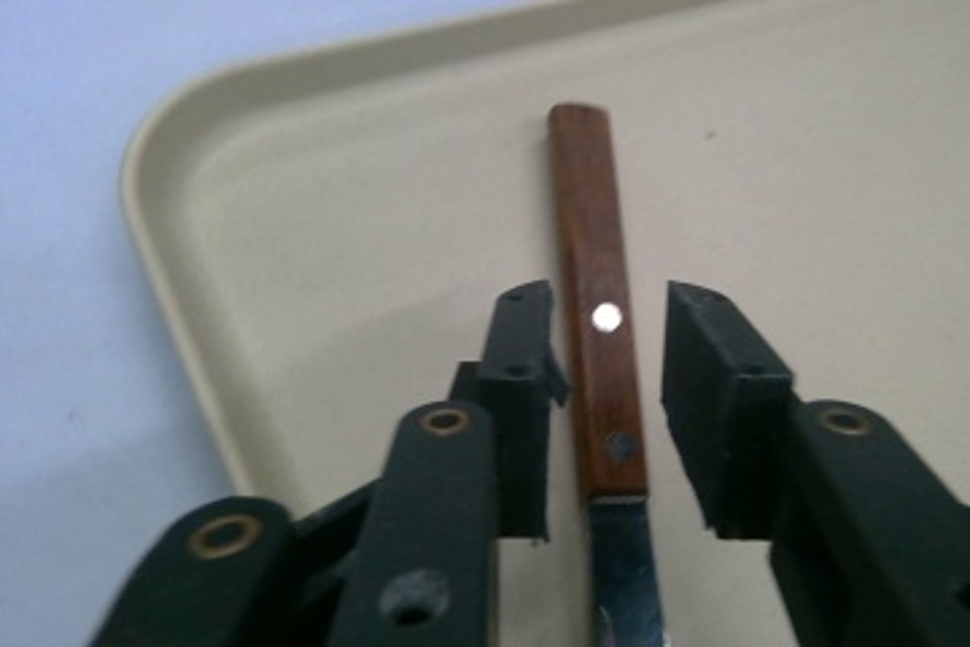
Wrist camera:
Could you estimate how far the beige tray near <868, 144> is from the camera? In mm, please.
Estimated at 191 mm.
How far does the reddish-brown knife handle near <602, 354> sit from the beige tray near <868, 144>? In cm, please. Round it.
My estimate is 14 cm.
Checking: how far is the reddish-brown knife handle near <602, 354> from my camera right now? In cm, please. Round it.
Depth: 11 cm.
